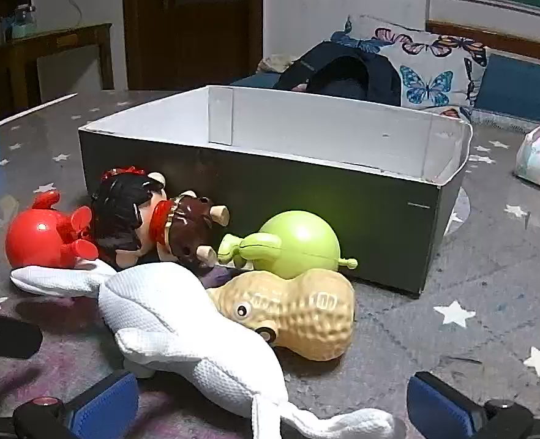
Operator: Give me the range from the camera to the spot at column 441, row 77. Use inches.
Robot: 63.5 inches
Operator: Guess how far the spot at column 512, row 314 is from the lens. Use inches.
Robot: 9.7 inches
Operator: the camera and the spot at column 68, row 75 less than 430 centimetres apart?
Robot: yep
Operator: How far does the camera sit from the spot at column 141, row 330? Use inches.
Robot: 7.4 inches
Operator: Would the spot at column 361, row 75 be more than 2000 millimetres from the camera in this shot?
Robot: nope
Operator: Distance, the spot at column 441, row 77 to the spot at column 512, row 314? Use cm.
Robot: 158.0 centimetres
